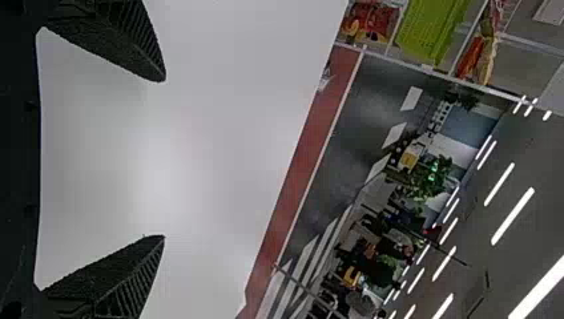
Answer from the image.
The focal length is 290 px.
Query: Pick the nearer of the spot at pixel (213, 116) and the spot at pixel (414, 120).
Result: the spot at pixel (213, 116)
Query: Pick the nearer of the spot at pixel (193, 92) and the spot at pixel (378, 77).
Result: the spot at pixel (193, 92)
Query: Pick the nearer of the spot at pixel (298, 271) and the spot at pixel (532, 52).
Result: the spot at pixel (532, 52)
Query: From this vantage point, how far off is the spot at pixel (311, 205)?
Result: 12.1 feet
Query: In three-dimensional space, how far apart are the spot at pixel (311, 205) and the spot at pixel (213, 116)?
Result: 11.4 feet
